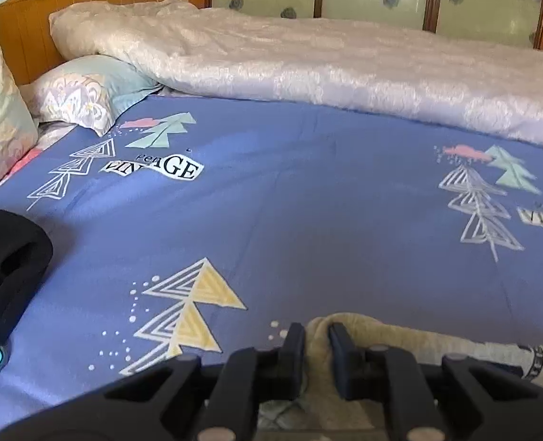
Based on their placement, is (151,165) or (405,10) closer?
(151,165)

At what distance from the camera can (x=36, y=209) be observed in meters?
0.435

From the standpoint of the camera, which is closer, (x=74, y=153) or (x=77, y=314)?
(x=77, y=314)

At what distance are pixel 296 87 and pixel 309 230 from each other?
43.9cm

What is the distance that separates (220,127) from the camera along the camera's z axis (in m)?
0.617

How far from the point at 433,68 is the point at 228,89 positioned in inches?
19.29

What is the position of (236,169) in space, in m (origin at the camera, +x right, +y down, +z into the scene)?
(-0.049, -0.071, 0.491)

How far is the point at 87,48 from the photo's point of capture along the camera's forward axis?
81.7 centimetres

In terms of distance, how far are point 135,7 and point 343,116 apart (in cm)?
109.0

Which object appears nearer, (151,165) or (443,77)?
(151,165)

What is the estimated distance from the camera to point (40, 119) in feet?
2.227

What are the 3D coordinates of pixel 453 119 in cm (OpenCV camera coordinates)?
(36.1, -21.2, 63.4)

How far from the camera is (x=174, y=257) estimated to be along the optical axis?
13.81 inches

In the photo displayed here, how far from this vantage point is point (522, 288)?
297 mm

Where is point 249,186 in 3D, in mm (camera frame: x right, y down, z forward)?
(-29, -43, 455)

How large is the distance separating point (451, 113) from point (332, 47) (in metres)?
0.444

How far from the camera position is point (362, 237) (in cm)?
37.1

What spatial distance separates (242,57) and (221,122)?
270 mm

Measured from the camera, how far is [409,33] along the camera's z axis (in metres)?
1.140

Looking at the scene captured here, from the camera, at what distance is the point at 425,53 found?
895 millimetres

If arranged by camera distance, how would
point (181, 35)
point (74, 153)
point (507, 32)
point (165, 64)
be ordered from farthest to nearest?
point (507, 32)
point (181, 35)
point (165, 64)
point (74, 153)

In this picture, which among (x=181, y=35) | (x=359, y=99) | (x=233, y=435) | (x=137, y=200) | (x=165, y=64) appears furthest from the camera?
(x=181, y=35)

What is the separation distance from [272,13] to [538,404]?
7.529ft
